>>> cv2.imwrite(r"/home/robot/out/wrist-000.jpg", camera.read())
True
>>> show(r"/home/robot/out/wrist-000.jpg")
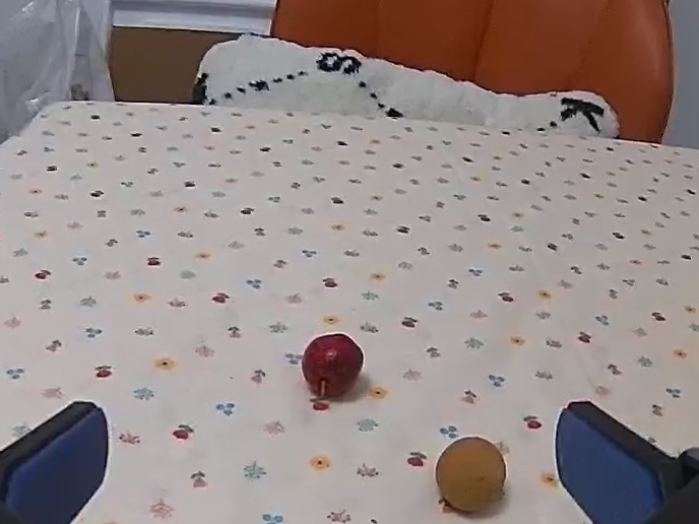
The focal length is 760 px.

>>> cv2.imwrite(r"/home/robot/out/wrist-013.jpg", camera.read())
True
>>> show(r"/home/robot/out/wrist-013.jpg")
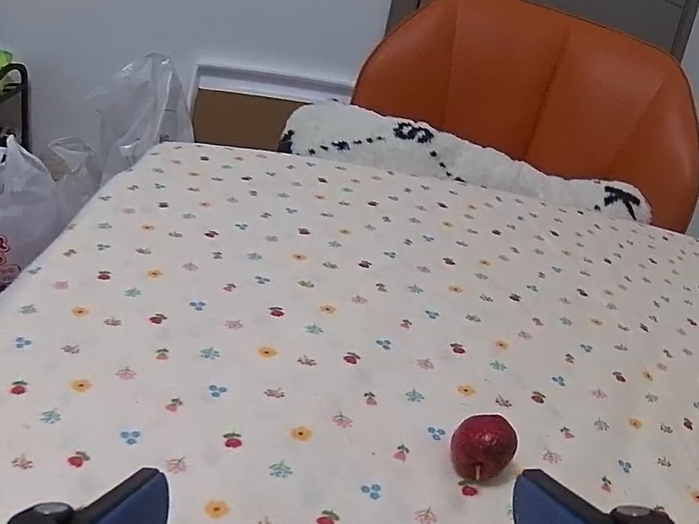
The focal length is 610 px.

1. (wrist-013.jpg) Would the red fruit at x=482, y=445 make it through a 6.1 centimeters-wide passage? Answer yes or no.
Yes.
